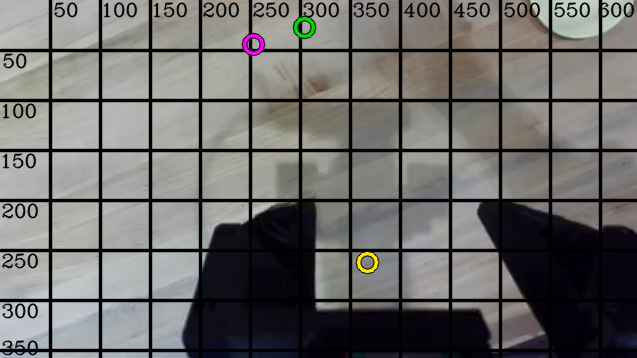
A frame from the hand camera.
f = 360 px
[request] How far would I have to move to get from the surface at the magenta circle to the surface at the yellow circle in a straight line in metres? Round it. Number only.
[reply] 0.27
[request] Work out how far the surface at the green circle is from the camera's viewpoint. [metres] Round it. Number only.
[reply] 0.39
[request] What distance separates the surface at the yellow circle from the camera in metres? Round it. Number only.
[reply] 0.42
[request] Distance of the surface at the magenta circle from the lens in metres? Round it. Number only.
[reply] 0.39
